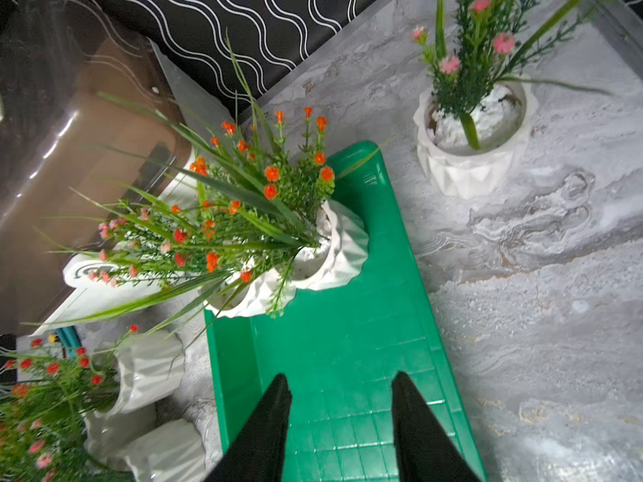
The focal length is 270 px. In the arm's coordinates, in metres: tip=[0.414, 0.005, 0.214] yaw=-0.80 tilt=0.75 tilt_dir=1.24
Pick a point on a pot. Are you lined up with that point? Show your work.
Pot: pixel (164, 456)
Where the gripper would land if lowered straight down: (420, 327)
Gap right in the picture ≈ -0.307 m
Gap up in the picture ≈ -0.154 m
Picture right, in the arm's axes = (cos(yaw), sin(yaw)) = (cos(-0.80), sin(-0.80)) = (0.697, -0.717)
Picture up, in the arm's axes = (-sin(yaw), cos(yaw)) = (0.717, 0.697)
Move = gap right · picture right + gap up · picture up = -0.307 · (0.697, -0.717) + (-0.154) · (0.717, 0.697) = (-0.324, 0.113) m
New position = tip + move = (0.414, 0.005) + (-0.324, 0.113) = (0.090, 0.118) m
Distance to move = √((-0.324)² + 0.113²) = 0.343 m
Lined up (within 0.02 m)? 0.343 ≥ 0.02, so no
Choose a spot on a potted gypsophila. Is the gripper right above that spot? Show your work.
Potted gypsophila: pixel (478, 82)
Where the gripper would land if lowered straight down: (420, 327)
Gap right in the picture ≈ 0.058 m
Gap up in the picture ≈ 0.156 m
Picture right, in the arm's axes = (cos(yaw), sin(yaw)) = (cos(-0.80), sin(-0.80)) = (0.697, -0.717)
Picture up, in the arm's axes = (-sin(yaw), cos(yaw)) = (0.717, 0.697)
Move = gap right · picture right + gap up · picture up = 0.058 · (0.697, -0.717) + 0.156 · (0.717, 0.697) = (0.152, 0.067) m
New position = tip + move = (0.414, 0.005) + (0.152, 0.067) = (0.566, 0.072) m
Distance to move = √(0.152² + 0.067²) = 0.166 m
Lined up (within 0.02 m)? 0.166 ≥ 0.02, so no
